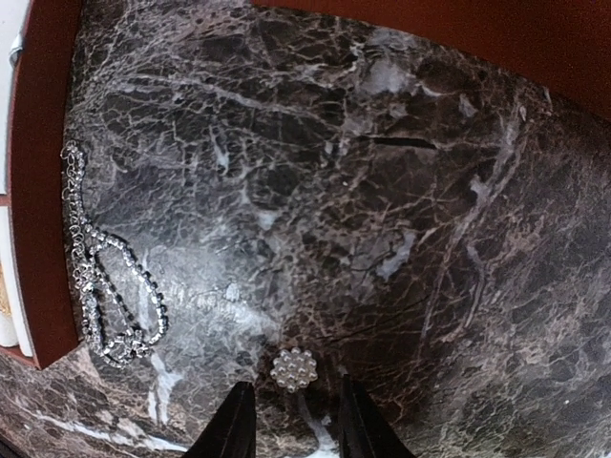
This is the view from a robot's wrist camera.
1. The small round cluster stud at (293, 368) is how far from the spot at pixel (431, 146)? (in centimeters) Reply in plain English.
My estimate is 7.7 cm.
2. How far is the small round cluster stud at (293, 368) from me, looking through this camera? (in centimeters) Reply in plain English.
Its depth is about 9.5 cm.
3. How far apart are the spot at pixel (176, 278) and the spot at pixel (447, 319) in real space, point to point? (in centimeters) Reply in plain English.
Around 8.4 cm, point to point.
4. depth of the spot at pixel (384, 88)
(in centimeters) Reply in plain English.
Around 8.1 cm.
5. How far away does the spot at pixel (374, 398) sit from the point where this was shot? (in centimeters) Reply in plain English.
Roughly 9.5 cm.
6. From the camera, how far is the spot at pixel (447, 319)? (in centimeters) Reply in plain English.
Roughly 8.9 cm from the viewpoint.
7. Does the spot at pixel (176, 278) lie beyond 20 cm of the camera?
No.
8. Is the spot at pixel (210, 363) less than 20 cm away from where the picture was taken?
Yes.
